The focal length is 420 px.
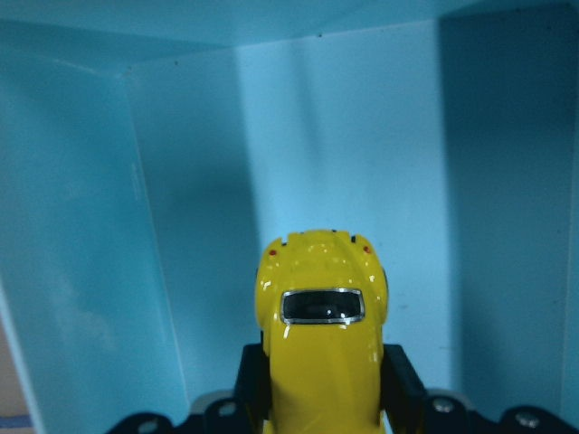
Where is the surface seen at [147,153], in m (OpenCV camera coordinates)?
(-0.078, -0.032, 0.222)

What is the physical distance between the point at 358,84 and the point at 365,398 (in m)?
0.140

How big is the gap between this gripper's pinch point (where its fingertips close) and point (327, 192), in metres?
0.092

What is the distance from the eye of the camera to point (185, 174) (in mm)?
223

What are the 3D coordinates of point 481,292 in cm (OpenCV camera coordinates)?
(10.0, 4.2, 22.4)

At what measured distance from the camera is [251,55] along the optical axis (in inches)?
8.05

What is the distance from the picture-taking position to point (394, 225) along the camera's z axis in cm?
21.9

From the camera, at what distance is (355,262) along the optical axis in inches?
6.05

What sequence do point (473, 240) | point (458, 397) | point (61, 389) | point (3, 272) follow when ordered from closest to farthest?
1. point (458, 397)
2. point (3, 272)
3. point (61, 389)
4. point (473, 240)

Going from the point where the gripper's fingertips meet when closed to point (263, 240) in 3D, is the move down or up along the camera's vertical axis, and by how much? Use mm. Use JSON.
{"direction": "up", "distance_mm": 45}

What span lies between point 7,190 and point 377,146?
6.20 inches

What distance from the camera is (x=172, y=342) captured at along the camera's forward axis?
0.249m

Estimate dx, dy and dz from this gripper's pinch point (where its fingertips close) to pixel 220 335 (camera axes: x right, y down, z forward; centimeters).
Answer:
(-5.5, 1.2, 8.6)

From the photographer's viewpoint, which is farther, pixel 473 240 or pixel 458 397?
pixel 473 240

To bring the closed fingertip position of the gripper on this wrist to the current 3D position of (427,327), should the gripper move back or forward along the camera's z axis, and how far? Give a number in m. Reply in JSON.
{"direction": "forward", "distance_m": 0.072}

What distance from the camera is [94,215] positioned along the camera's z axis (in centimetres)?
18.9

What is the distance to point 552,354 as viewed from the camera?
0.750ft

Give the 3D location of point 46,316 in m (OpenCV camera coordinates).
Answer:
(-0.095, 0.039, 0.159)

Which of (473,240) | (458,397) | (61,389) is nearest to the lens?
(458,397)

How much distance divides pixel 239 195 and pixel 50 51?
0.104 m

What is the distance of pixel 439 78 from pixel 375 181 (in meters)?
0.057

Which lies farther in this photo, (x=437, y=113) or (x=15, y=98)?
(x=437, y=113)

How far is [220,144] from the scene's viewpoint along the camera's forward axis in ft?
0.711

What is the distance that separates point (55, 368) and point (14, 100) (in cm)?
10.2

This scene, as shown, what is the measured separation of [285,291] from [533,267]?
14.7 cm

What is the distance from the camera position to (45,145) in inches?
6.39

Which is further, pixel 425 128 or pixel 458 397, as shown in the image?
pixel 425 128
